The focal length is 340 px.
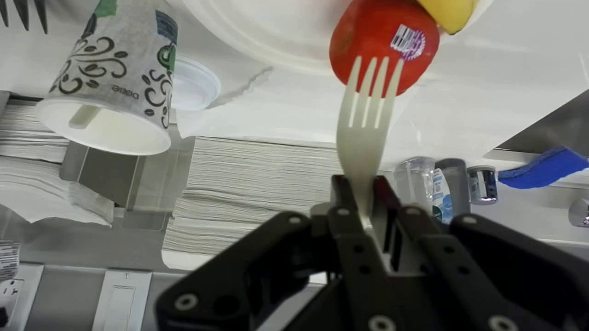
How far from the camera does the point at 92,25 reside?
0.246 m

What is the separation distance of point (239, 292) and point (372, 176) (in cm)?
9.6

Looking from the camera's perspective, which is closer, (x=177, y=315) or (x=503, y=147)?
(x=177, y=315)

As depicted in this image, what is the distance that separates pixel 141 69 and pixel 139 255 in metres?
0.399

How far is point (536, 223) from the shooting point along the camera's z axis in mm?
598

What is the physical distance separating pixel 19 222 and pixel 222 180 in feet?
1.182

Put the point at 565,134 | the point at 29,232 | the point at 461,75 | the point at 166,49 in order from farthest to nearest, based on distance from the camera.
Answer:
the point at 29,232
the point at 565,134
the point at 461,75
the point at 166,49

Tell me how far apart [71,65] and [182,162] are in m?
0.335

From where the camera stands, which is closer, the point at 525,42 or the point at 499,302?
the point at 499,302

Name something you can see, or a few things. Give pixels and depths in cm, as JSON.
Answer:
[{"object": "pale plastic fork", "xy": [366, 133], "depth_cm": 17.0}, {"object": "white lid", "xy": [195, 85], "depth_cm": 36.1}]

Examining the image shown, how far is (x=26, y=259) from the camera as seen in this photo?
53.9 centimetres

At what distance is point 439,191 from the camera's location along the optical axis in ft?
1.747

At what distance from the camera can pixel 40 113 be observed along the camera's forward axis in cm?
23.0

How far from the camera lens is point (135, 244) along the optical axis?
552mm

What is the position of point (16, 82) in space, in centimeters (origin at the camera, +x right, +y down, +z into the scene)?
(-34.7, -10.4, 41.8)

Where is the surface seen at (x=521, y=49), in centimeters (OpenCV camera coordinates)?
(20.2, -10.5, 30.4)

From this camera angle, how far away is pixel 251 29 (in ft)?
0.926

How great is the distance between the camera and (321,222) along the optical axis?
129 millimetres
